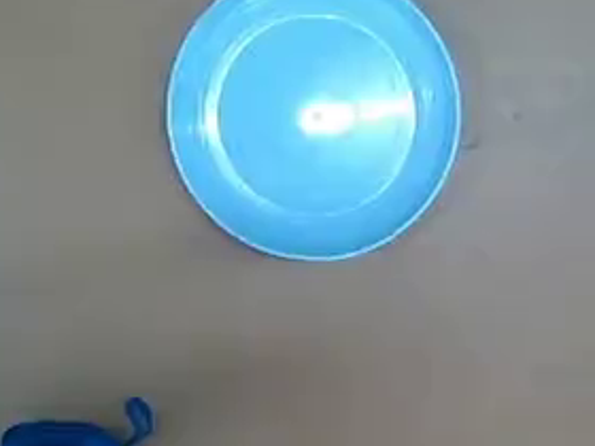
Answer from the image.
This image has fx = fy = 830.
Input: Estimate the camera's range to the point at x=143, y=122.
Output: I'd say 59.2 centimetres.
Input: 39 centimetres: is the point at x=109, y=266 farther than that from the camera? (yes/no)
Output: Yes.
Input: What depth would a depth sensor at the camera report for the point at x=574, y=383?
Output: Somewhere near 59.0 centimetres.
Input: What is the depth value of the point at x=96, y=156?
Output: Somewhere near 59.5 centimetres.
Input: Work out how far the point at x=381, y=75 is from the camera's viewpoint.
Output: Looks like 57.6 centimetres.
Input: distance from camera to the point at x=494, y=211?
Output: Roughly 58.4 centimetres.
